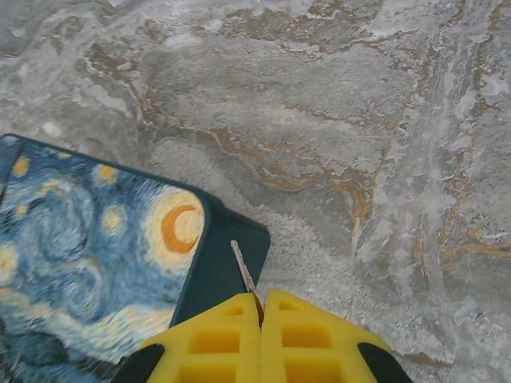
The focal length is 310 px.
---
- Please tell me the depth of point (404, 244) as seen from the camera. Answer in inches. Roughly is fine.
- The camera sees point (404, 244) at a depth of 6 in.
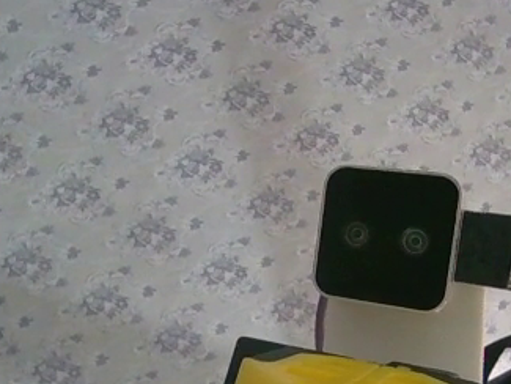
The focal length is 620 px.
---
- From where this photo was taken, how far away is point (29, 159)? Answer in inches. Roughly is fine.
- The camera's distance to point (29, 159) comes out to 25 in.
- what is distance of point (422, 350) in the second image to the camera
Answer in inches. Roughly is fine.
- The estimated depth of point (422, 350) in the second image from the camera is 7 in.
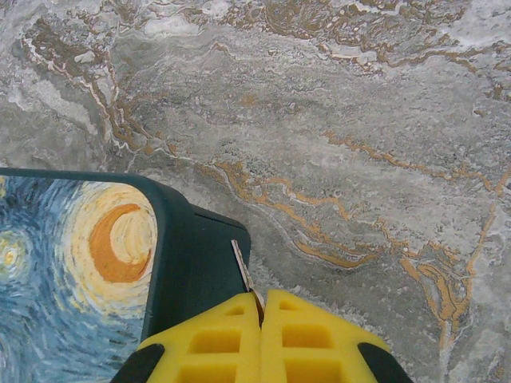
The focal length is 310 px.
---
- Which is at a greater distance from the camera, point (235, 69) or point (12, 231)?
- Comparing point (235, 69) with point (12, 231), the object at greater depth is point (235, 69).
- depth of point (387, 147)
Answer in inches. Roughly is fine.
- The camera depth at point (387, 147) is 5 in.
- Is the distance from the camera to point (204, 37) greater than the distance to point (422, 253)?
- Yes.
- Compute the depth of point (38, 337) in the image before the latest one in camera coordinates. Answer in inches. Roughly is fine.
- Point (38, 337) in the image before the latest one is at a depth of 25 in.
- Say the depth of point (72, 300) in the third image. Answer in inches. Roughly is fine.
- Looking through the camera, point (72, 300) in the third image is about 3 in away.
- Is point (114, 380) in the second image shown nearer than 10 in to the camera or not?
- No.
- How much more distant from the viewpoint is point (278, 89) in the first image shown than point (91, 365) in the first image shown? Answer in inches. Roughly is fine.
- From the camera, point (278, 89) in the first image shown is more distant than point (91, 365) in the first image shown by 4 in.
